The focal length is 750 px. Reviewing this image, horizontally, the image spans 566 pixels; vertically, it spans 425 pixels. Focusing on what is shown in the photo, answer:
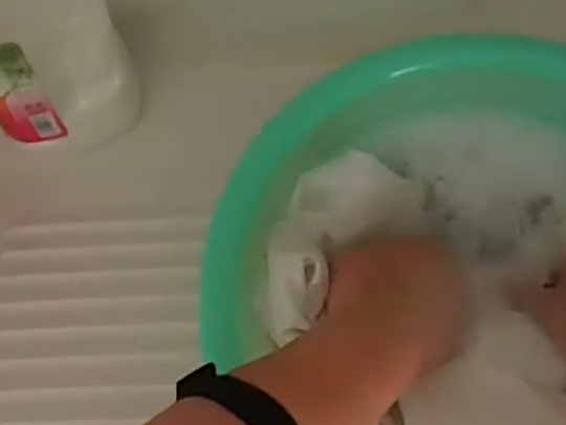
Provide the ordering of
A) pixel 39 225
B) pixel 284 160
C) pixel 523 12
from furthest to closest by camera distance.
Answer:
pixel 523 12 > pixel 39 225 > pixel 284 160

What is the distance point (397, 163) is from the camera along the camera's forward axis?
0.539m

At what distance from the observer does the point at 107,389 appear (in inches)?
21.89

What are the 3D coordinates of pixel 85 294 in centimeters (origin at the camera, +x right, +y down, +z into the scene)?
(-15.1, 6.2, 57.5)

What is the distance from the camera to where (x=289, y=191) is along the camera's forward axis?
0.510 meters

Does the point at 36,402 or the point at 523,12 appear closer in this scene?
the point at 36,402

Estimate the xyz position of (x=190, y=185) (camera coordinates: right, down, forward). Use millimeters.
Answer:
(-84, -25, 670)

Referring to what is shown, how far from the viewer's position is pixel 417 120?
1.735ft

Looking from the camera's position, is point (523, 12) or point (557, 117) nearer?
point (557, 117)

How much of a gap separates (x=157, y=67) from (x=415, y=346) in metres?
0.343

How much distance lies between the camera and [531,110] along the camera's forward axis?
52.2 cm

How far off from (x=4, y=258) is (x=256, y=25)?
11.21 inches

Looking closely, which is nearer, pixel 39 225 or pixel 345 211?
pixel 345 211

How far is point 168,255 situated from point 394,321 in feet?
0.852

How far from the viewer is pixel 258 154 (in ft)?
1.590

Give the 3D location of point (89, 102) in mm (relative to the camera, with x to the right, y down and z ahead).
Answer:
(-148, -84, 561)

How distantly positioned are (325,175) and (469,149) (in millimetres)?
114

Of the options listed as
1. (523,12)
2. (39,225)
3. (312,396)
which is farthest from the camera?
(523,12)

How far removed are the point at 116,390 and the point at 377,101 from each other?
28.2cm

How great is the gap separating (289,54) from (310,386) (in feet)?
1.151

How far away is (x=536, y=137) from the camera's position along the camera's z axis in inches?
20.79

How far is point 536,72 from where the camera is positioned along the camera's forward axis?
51.2cm

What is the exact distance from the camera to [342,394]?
39.5cm
